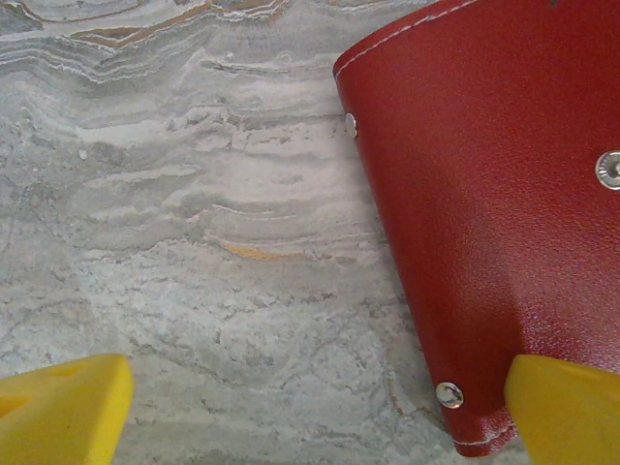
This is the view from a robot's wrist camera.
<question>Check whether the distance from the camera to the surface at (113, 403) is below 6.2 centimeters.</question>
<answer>no</answer>
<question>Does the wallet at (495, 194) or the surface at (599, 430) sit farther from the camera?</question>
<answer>wallet at (495, 194)</answer>
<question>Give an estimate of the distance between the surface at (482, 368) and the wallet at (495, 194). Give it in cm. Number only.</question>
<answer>4.2</answer>
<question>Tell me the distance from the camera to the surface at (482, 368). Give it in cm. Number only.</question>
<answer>9.1</answer>
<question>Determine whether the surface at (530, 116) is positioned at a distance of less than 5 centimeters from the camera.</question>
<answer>no</answer>
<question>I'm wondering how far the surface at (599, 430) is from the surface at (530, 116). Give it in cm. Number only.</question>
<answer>6.8</answer>
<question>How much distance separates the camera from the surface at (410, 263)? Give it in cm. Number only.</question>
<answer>9.7</answer>
